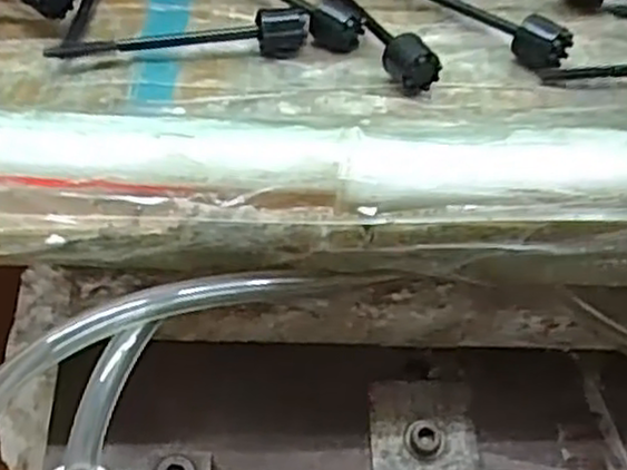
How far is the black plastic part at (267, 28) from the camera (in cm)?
28.2
